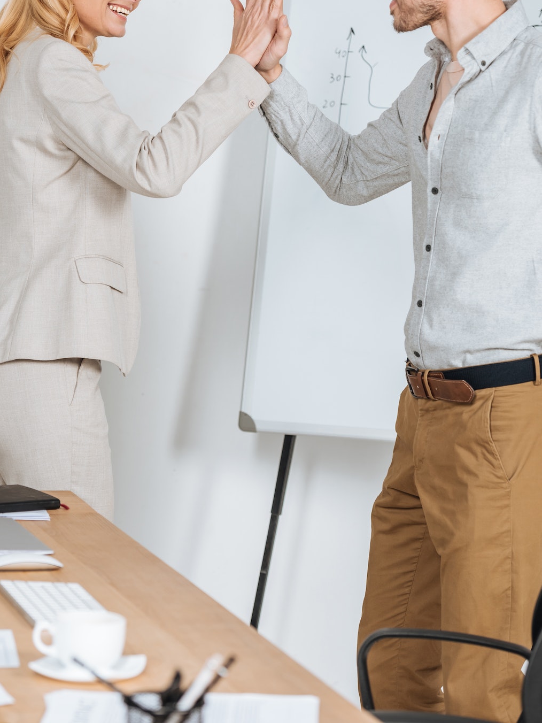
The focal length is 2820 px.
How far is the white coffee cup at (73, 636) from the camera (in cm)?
356.9
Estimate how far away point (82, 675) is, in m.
3.575
